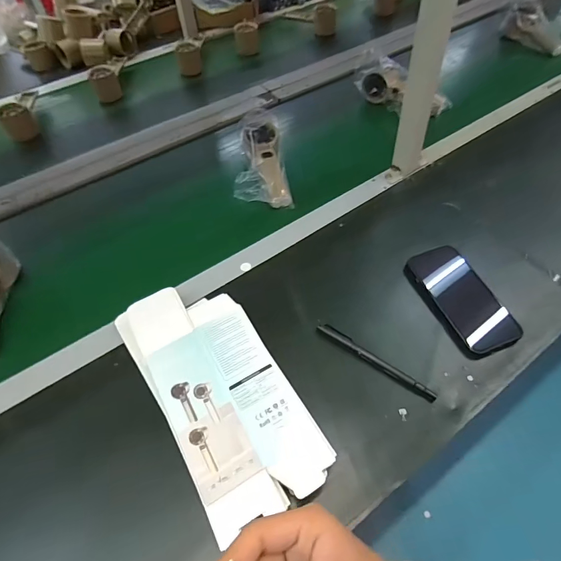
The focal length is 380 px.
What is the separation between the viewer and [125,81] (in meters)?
0.87

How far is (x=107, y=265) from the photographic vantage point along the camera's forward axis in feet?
2.33

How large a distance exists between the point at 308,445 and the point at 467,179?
48.6cm

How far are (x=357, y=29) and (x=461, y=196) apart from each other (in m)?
0.87

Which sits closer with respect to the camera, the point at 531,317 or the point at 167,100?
the point at 531,317

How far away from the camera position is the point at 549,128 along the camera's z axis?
69.4 centimetres

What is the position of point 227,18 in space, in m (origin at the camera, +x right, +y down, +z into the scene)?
(-0.140, -0.691, 1.001)

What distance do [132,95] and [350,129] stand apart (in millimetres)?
515

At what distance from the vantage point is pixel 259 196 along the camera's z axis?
0.61 meters

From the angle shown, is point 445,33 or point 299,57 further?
point 299,57

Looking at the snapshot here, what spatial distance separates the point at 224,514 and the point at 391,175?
52.8cm

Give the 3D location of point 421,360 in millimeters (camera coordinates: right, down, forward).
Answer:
(162, 91, 435)

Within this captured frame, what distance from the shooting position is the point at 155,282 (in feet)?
2.50

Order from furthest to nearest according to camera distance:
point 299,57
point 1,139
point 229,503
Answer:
1. point 299,57
2. point 1,139
3. point 229,503

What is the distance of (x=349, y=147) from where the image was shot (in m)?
0.81

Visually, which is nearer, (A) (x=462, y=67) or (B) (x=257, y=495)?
(B) (x=257, y=495)

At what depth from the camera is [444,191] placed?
59.8 cm

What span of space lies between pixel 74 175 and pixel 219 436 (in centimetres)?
58.3

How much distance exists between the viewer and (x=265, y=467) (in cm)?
34.2

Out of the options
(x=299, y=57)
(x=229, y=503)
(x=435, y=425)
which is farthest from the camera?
(x=299, y=57)

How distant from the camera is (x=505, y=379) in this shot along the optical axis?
0.42 meters

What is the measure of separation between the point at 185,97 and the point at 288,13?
0.41 meters

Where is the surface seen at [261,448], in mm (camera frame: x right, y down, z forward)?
(-17, 154, 349)
